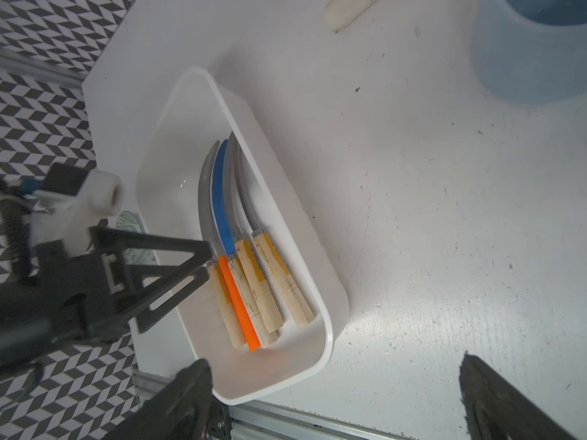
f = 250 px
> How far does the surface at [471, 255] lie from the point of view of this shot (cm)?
about 19.8 centimeters
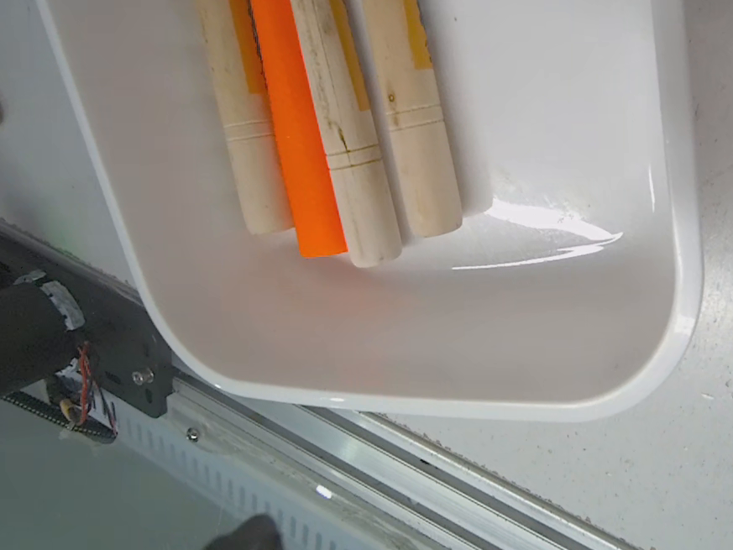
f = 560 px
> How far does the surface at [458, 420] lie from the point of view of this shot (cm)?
about 29.3 centimeters
